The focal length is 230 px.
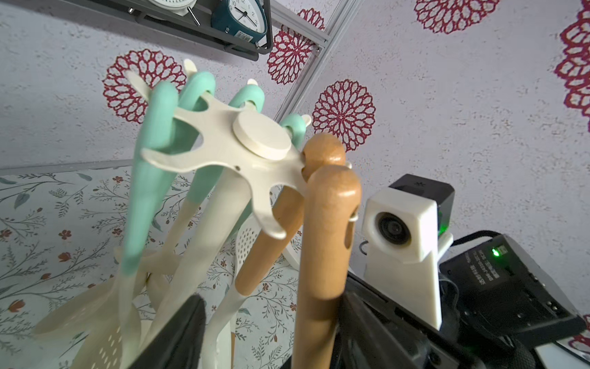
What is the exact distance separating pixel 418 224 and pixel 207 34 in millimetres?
379

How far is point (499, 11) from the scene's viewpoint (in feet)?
1.603

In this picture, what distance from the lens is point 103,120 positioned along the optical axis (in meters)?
0.445

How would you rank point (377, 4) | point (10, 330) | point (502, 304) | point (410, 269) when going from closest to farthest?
point (410, 269) → point (502, 304) → point (10, 330) → point (377, 4)

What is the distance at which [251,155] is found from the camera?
0.294 ft

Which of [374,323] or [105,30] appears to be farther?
[105,30]

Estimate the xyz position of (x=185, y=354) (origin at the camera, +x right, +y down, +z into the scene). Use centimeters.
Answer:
(-3.0, 4.4, 6.3)

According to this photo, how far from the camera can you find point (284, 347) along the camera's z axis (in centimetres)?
45.1

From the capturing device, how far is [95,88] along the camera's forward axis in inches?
15.65

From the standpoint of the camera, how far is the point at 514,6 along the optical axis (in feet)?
1.562

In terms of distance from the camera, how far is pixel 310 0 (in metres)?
0.544

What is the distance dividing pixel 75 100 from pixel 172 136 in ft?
1.597

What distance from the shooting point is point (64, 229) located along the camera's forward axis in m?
0.368

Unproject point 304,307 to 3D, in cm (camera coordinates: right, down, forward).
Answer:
(0.3, 4.3, 8.8)

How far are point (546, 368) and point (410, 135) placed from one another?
0.533 m

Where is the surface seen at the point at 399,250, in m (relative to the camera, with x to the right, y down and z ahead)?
(0.056, 0.033, 0.131)

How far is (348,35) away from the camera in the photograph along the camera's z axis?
0.672 metres

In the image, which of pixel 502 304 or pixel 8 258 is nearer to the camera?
pixel 502 304

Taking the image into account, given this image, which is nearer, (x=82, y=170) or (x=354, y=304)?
(x=354, y=304)

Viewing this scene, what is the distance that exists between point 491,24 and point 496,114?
17.4cm

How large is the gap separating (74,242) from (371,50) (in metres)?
0.783

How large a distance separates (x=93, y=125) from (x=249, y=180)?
546 mm

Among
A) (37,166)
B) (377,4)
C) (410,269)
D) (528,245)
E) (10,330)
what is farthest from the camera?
(377,4)
